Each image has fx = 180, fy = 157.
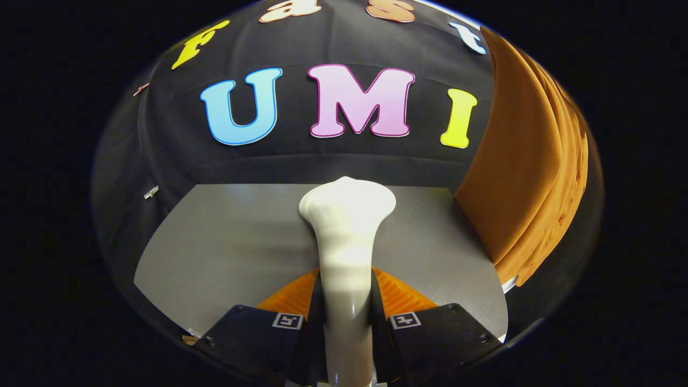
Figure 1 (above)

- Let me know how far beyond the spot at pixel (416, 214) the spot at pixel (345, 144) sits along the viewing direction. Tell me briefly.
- 14.7 inches, approximately.
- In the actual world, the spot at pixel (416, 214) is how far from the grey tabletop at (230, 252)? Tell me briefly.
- I get 9.7 inches.
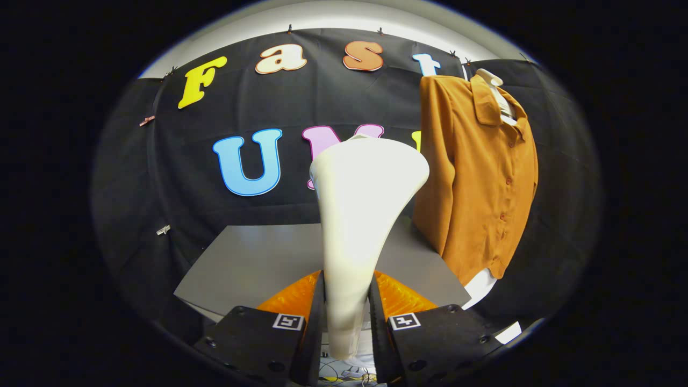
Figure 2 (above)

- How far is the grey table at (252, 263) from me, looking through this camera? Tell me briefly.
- 11.6 inches.
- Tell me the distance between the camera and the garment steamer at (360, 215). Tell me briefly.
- Its depth is about 4.7 inches.
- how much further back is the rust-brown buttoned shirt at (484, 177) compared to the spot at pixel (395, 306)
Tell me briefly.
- It's 7.3 inches deeper.
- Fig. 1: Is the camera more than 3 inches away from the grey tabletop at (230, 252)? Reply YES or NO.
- YES
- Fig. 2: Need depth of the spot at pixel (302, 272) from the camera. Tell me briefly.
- Approximately 11.1 inches.
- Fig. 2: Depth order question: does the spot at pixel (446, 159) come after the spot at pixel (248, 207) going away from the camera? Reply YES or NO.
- NO
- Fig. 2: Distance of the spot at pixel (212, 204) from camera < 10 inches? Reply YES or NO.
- NO
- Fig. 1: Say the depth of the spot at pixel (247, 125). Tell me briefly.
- The spot at pixel (247, 125) sits about 19.5 inches away.
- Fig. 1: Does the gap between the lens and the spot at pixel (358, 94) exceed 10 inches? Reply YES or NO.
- YES
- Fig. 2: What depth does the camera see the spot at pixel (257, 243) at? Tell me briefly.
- Close to 14.3 inches.
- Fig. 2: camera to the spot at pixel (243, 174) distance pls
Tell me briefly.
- The depth is 26.7 inches.
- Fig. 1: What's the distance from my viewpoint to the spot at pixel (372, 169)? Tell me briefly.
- It's about 26.7 inches away.
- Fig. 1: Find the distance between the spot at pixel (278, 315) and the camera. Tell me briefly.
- The spot at pixel (278, 315) sits about 2.5 inches away.
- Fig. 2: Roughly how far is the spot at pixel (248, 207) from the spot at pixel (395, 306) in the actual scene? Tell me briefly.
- The distance is about 32.7 inches.
